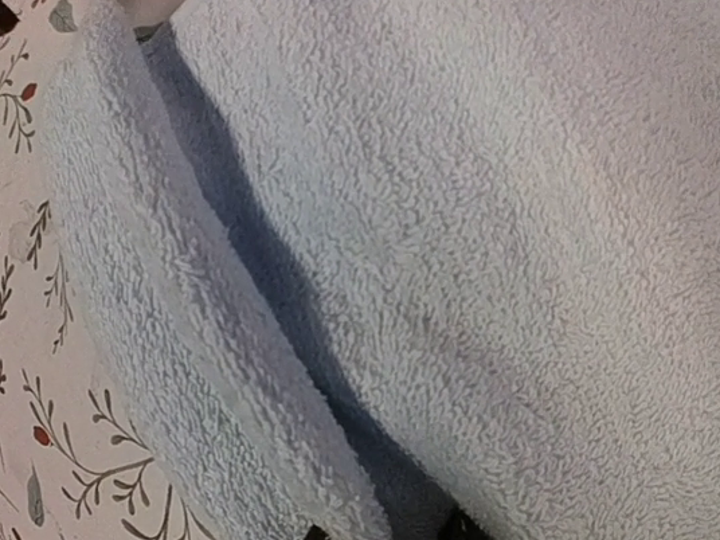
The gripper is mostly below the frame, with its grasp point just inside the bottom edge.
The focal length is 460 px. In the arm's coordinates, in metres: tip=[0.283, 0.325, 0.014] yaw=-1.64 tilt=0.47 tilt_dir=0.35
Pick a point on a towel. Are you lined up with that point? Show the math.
Towel: pixel (425, 249)
Going straight down, the gripper lands at: (392, 534)
Error right in the image ~ 0.009 m
Error up in the image ~ 0.062 m
Image right, in the arm's axes = (cos(yaw), sin(yaw)) = (cos(-1.64), sin(-1.64)) = (-0.069, -0.998)
Image up, in the arm's axes = (-sin(yaw), cos(yaw)) = (0.998, -0.069)
Move = error right * image right + error up * image up = 0.009 * (-0.069, -0.998) + 0.062 * (0.998, -0.069) = (0.061, -0.013) m
Target = tip + move = (0.283, 0.325) + (0.061, -0.013) = (0.344, 0.312) m
Distance to move = sqrt(0.061**2 + (-0.013)**2) = 0.062 m
Lined up (within 0.02 m)? 0.062 >= 0.02, so no
